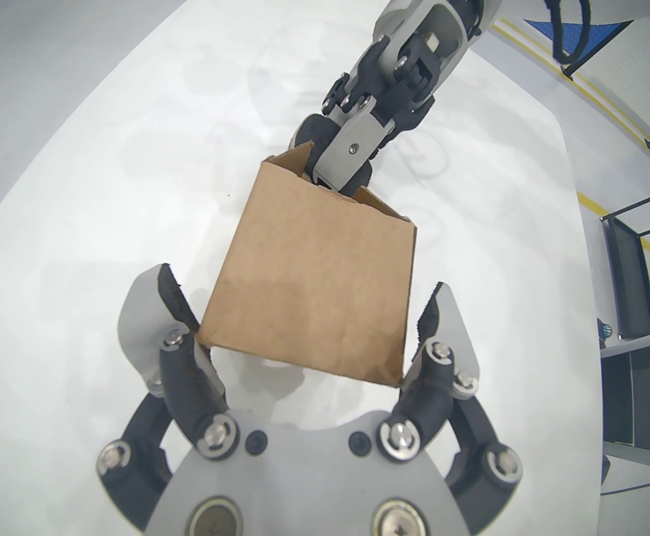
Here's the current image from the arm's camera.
Operator: What's the depth of the carton in this frame in mm?
Robot: 99 millimeters
Operator: Would you mind estimating how wide the carton is in mm?
Robot: 82 millimeters
